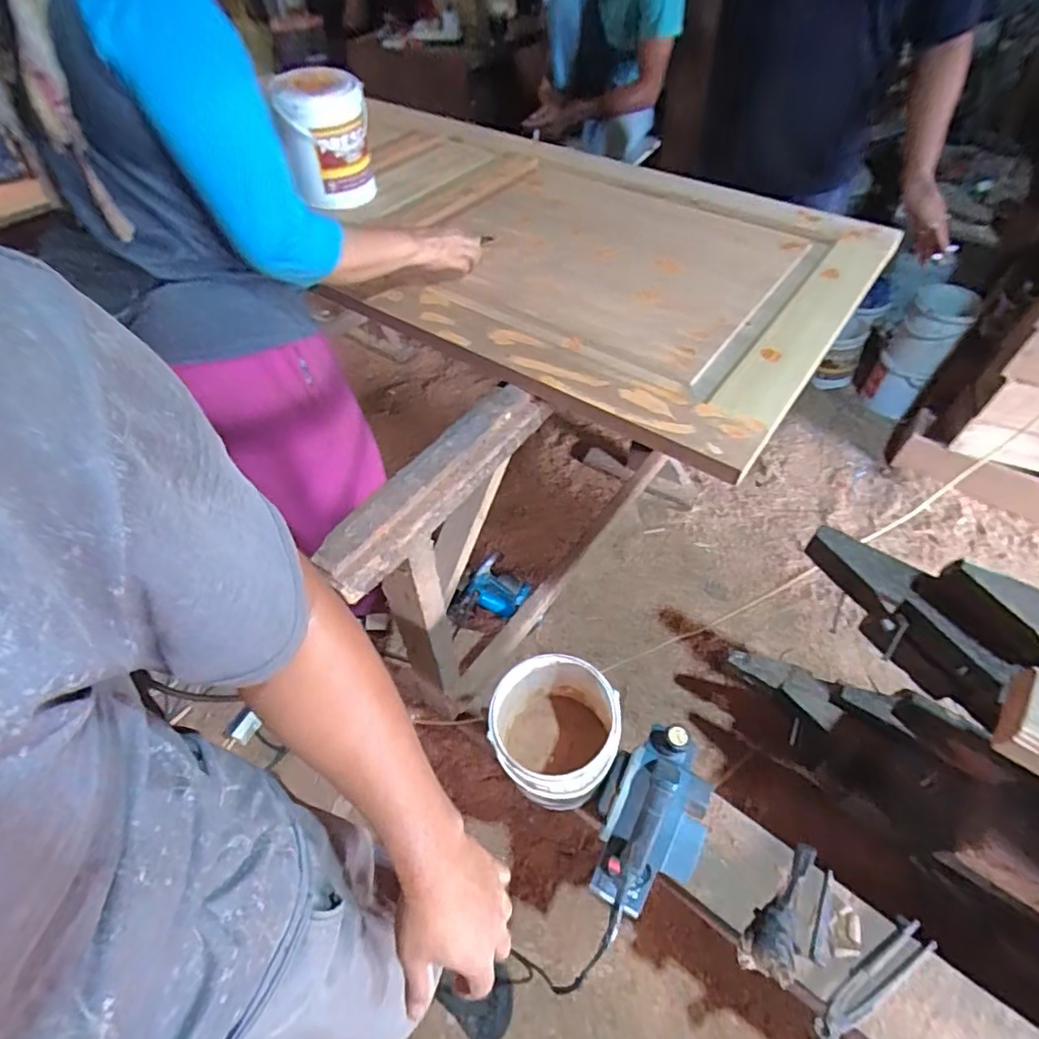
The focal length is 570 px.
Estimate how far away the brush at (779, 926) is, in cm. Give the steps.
Edges: (805, 844), (780, 986)
Physical size across the line of sight ≈ 21.3 cm
Size in pixels = √((805 - 780)² + (986 - 844)²) = 144 px
Distance from the camera = focal length × physical size / size in pixels = 570 × 21.3 / 144 = 84.3 cm
